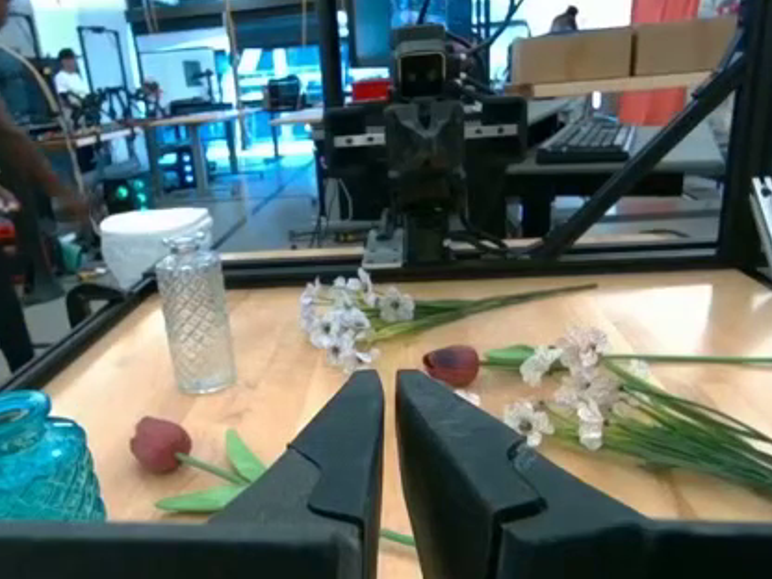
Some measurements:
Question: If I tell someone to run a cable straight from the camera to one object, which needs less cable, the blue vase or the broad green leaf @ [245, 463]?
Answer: the blue vase

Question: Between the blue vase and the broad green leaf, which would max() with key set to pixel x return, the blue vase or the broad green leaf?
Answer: the broad green leaf

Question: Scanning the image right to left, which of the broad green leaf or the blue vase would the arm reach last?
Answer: the blue vase

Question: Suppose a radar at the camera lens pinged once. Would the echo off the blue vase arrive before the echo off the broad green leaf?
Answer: yes

